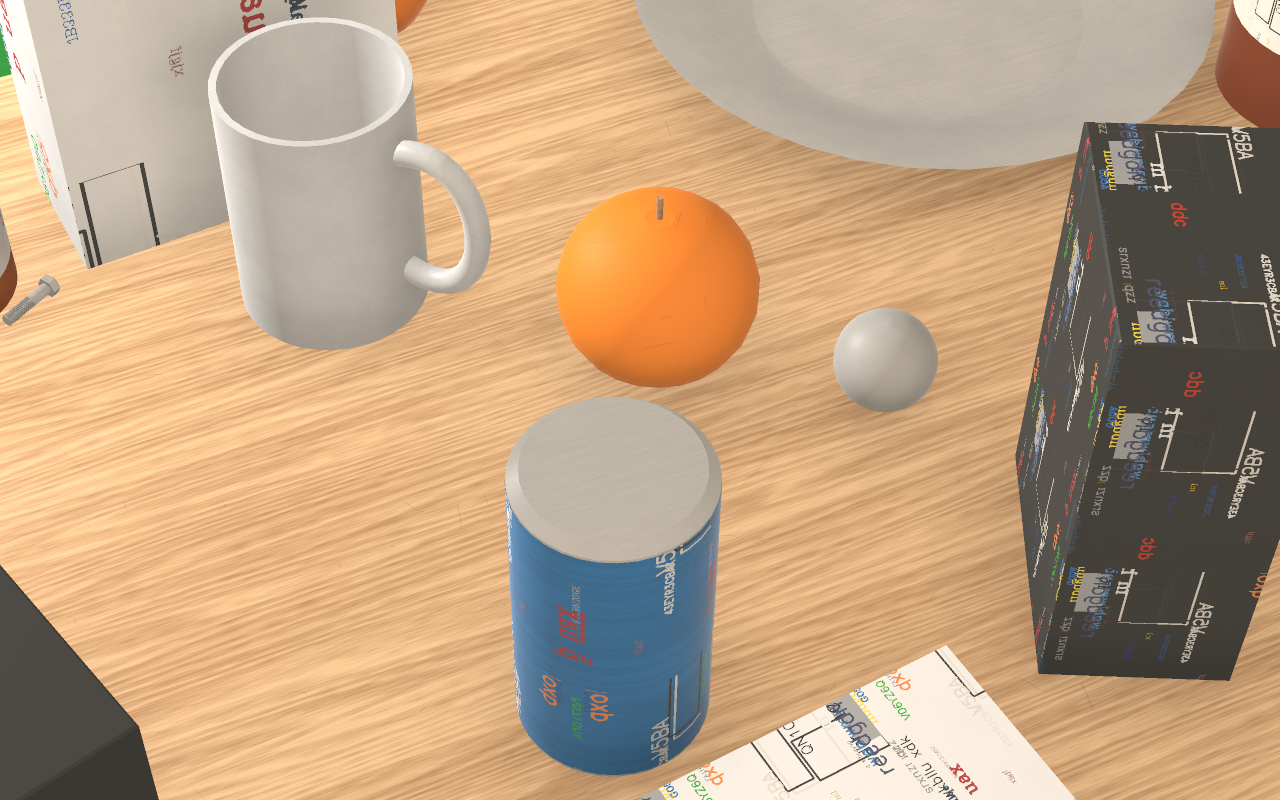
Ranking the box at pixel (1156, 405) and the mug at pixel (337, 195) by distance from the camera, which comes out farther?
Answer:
The mug
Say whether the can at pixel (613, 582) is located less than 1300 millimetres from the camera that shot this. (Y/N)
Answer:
Y
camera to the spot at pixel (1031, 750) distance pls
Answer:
About 714 millimetres
